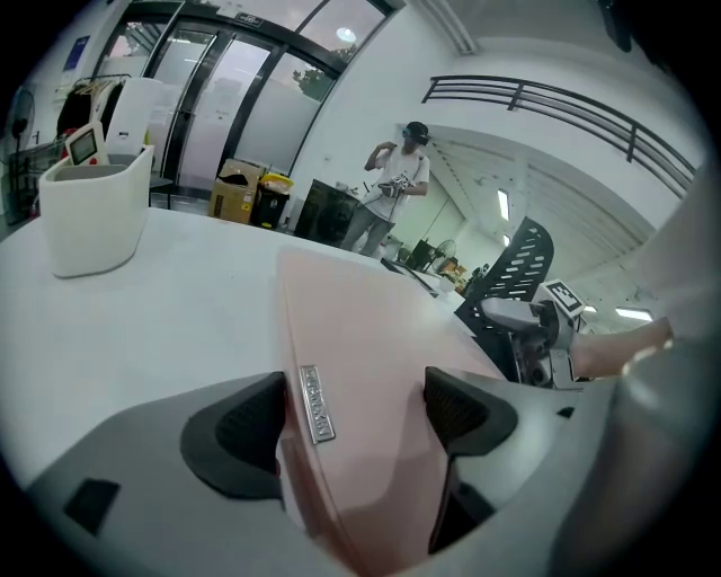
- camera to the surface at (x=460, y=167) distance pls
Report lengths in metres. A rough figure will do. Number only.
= 2.82
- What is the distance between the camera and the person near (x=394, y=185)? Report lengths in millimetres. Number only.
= 1208
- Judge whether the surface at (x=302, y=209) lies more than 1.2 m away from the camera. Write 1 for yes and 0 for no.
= 1
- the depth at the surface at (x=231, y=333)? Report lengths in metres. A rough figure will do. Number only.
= 0.12
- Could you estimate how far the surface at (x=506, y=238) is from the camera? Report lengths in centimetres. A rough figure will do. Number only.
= 381
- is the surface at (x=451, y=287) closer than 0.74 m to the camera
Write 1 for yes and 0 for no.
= 1
